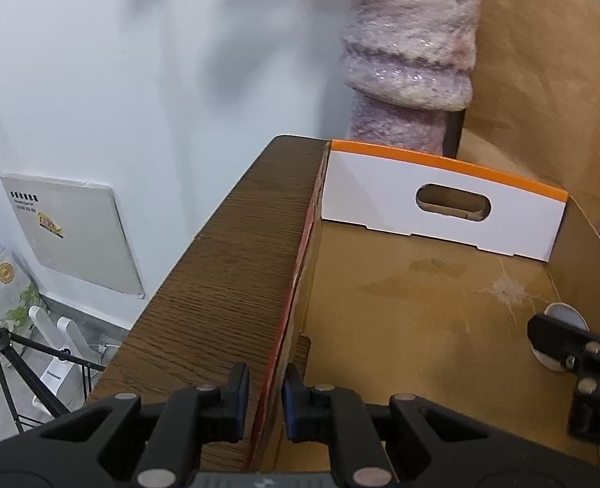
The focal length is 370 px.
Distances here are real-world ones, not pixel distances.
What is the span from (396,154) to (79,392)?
3.542ft

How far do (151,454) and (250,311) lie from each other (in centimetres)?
18.0

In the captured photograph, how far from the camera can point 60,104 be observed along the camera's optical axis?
54.4cm

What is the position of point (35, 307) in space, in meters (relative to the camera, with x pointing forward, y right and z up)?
(0.818, -0.730, -0.162)

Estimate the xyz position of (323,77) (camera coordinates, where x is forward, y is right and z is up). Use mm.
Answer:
(426, 32, 207)

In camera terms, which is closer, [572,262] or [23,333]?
[572,262]

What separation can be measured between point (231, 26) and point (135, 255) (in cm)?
53.2

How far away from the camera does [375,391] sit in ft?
0.635

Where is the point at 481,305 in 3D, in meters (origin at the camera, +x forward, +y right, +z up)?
(0.251, 0.137, -0.043)

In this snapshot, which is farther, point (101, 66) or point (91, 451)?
point (101, 66)

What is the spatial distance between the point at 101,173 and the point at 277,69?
40.7 centimetres

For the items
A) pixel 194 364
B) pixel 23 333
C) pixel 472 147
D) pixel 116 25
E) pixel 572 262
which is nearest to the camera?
pixel 194 364

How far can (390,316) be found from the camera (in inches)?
9.46

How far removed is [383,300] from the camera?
25.2 cm

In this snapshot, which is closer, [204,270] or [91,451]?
[91,451]

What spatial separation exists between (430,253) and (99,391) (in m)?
0.269

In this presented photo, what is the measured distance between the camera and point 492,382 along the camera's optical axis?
199 millimetres

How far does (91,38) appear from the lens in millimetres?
450

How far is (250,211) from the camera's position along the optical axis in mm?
327

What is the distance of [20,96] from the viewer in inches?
21.49

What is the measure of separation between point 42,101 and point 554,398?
84.0cm

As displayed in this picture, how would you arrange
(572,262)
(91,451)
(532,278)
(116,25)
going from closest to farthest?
(91,451) → (572,262) → (532,278) → (116,25)

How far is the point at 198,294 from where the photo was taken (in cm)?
24.7
